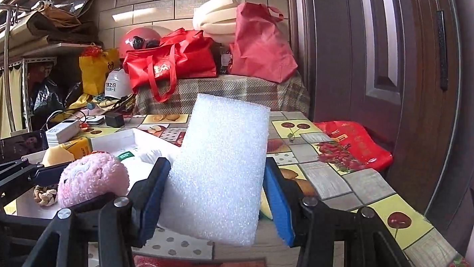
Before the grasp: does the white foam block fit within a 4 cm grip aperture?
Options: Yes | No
No
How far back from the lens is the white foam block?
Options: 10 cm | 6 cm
10 cm
